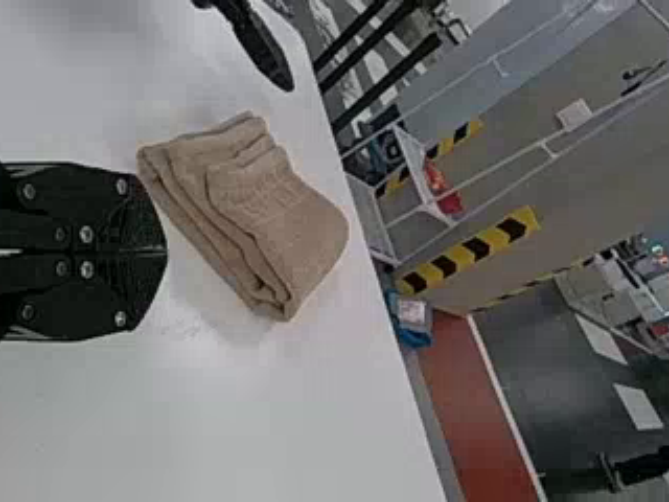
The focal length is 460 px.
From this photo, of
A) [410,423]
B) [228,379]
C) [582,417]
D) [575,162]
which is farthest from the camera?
[582,417]

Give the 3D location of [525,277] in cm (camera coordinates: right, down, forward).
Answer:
(110.9, 15.2, 267.9)

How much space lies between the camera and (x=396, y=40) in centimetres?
589.1

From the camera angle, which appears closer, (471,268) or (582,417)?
(471,268)

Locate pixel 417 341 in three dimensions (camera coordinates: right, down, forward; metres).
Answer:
(0.407, 0.453, 2.280)

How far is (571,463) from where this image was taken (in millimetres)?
3285

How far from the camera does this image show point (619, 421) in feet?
16.600

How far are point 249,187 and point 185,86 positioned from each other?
0.641 feet

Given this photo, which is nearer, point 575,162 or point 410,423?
point 410,423

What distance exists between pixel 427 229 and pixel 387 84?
2.543 ft

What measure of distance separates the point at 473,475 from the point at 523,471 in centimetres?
63.3

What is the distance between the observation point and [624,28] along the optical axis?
204.9 cm

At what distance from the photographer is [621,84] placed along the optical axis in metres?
2.005

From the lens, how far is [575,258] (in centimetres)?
259.3

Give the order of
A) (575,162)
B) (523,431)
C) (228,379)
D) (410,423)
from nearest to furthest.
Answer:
1. (228,379)
2. (410,423)
3. (575,162)
4. (523,431)

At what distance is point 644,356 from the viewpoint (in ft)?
30.264

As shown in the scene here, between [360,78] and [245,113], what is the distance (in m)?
3.785

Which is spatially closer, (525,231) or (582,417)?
(525,231)

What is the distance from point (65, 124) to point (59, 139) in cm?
2.0

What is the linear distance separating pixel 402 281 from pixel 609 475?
2.634 meters

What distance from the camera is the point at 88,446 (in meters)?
0.272

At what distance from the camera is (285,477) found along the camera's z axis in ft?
1.211

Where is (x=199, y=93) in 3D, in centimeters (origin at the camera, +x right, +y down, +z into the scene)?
(-16.9, -19.7, 55.9)
